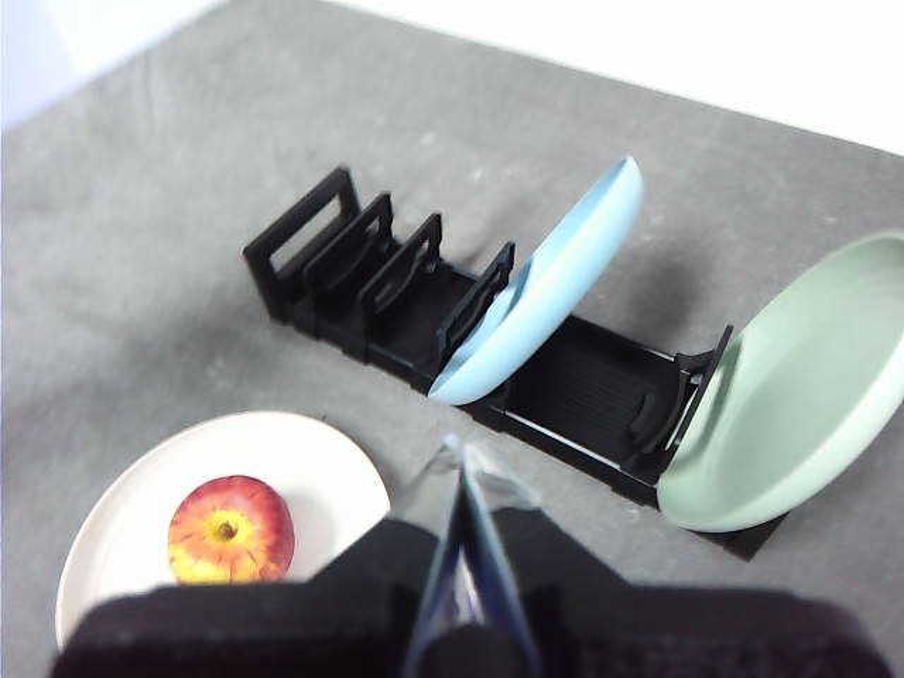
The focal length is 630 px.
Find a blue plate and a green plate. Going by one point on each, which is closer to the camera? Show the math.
Blue plate: pixel (569, 260), depth ≈ 31.7 cm
Green plate: pixel (805, 389), depth ≈ 36.1 cm
Compare the depths: 31.7 < 36.1
Answer: blue plate
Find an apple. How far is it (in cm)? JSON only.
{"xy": [230, 528], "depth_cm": 35.8}
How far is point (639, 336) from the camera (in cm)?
50.6
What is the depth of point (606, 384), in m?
0.473
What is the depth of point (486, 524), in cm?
9.5
